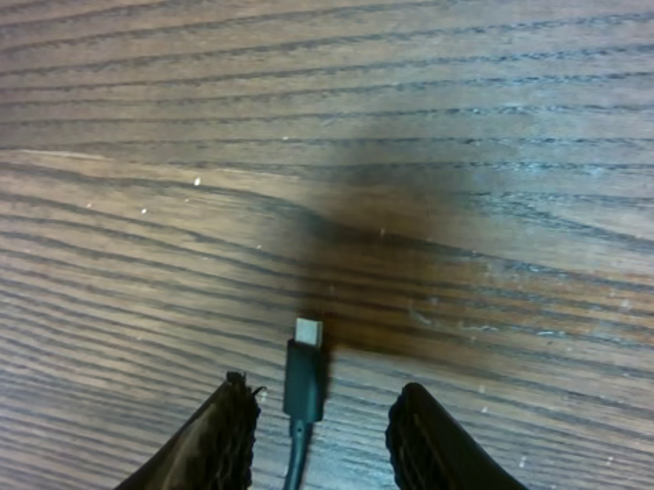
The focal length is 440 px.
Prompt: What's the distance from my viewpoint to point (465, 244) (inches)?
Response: 4.5 inches.

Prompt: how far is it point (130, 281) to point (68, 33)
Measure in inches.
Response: 3.0 inches.

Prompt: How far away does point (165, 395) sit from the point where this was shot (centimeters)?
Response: 13.4 centimeters.

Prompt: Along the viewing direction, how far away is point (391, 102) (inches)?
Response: 4.5 inches.

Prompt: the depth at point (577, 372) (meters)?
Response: 0.110 meters.

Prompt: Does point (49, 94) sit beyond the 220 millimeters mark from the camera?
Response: No.

